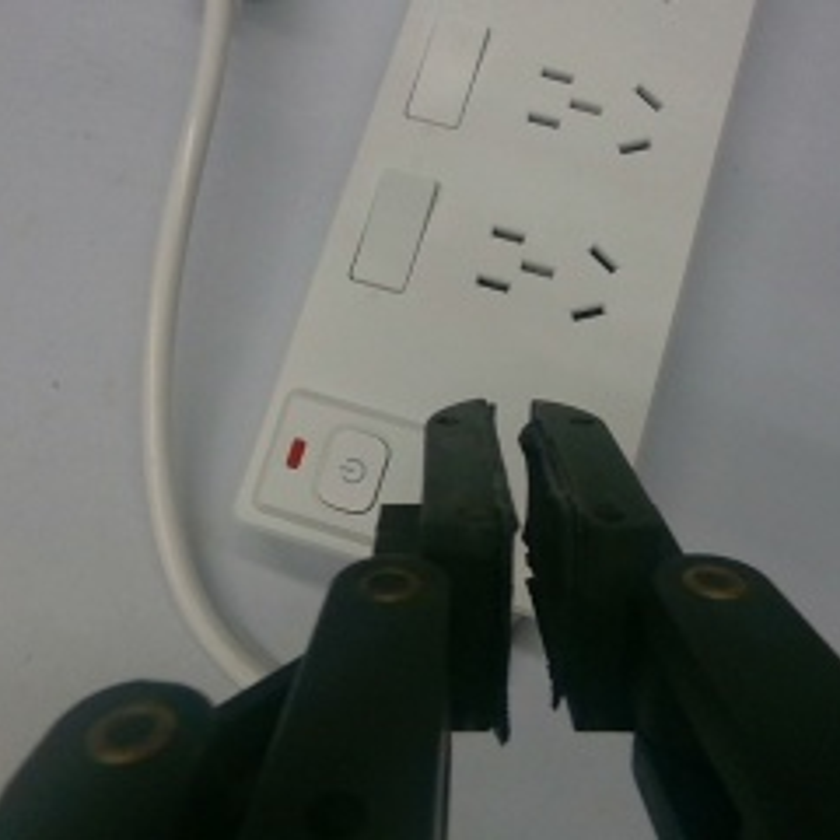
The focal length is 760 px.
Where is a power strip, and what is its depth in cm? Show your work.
Location: (509, 253)
Endpoints: (337, 211), (671, 317)
Apparent span = √((671 − 337)² + (317 − 211)²) = 350 px
Real span ≈ 8.2 cm
Depth = focal length × real span ÷ apparent span = 760 × 8.2 ÷ 350 = 17.8 cm
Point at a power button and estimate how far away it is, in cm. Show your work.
Location: (355, 463)
Endpoints: (339, 509), (363, 436)
Apparent span = √((363 − 339)² + (509 − 436)²) = 77 px
Real span ≈ 1.7 cm
Depth = focal length × real span ÷ apparent span = 760 × 1.7 ÷ 77 = 16.8 cm
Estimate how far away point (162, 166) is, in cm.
21.3
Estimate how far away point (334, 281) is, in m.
0.18
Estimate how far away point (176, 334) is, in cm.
20.4
